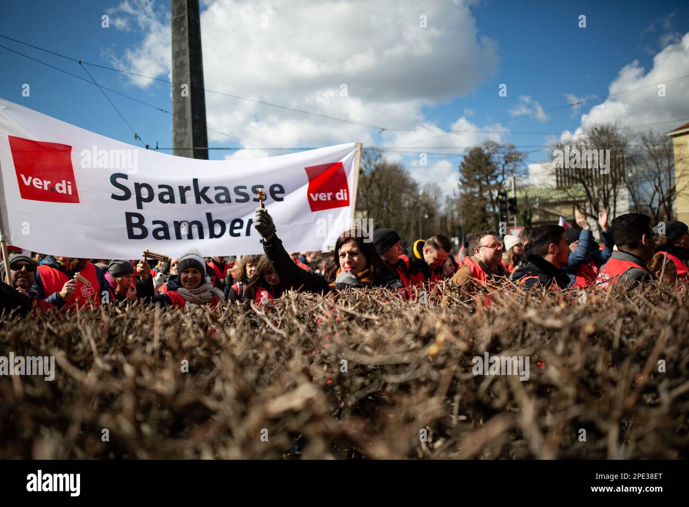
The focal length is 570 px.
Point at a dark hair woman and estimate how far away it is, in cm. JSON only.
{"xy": [339, 272], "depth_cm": 300.2}
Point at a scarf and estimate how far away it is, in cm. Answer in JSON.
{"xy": [359, 277], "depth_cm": 291.7}
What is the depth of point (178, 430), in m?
1.466
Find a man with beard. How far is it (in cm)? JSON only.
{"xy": [480, 265], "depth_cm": 335.2}
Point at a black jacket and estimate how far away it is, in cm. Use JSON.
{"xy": [302, 274], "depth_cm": 297.2}
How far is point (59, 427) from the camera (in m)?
1.432
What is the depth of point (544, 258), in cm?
317.3
